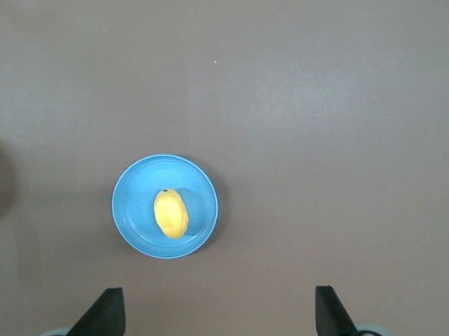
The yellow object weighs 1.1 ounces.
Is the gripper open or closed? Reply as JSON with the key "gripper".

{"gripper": "open"}

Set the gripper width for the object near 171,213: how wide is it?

5.6cm

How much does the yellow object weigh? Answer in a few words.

1.1 ounces

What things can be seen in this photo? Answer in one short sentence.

There is a blue plate holding a yellow oval object, on a plain grey surface, with two dark gripper fingers at the bottom edge.

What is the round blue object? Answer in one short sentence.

It is a shallow plate.

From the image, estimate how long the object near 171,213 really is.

8.9cm

